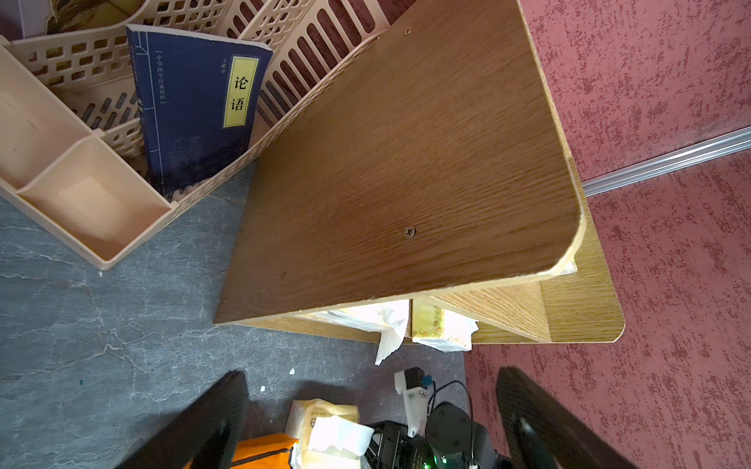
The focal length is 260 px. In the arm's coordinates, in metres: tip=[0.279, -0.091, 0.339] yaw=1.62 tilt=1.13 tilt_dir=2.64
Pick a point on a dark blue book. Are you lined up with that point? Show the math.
Dark blue book: pixel (194, 106)
Where the gripper would land, going straight down: (158, 365)
Gap right in the image ≈ -0.054 m, after correcting for the viewing angle (in raw pixels, the point is right of the landing spot)
Gap up in the image ≈ 0.247 m
Image right, in the arm's axes = (cos(yaw), sin(yaw)) = (cos(1.62), sin(1.62)) = (-0.049, 0.999)
Image up, in the arm's axes = (-sin(yaw), cos(yaw)) = (-0.999, -0.049)
Move = gap right × image right + gap up × image up = -0.054 × (-0.049, 0.999) + 0.247 × (-0.999, -0.049) = (-0.244, -0.066) m
Target = tip + move = (0.279, -0.091) + (-0.244, -0.066) = (0.035, -0.157) m
Length of the move = √((-0.244)² + (-0.066)²) = 0.253 m
Lined up (within 0.02 m)? 0.253 ≥ 0.02, so no
